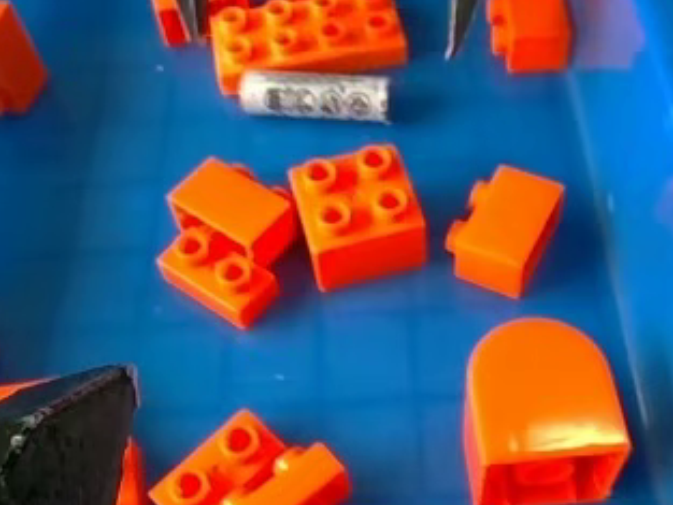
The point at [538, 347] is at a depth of 0.179 m.
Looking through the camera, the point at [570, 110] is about 0.258 m away.
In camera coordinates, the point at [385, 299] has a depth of 0.224 m.
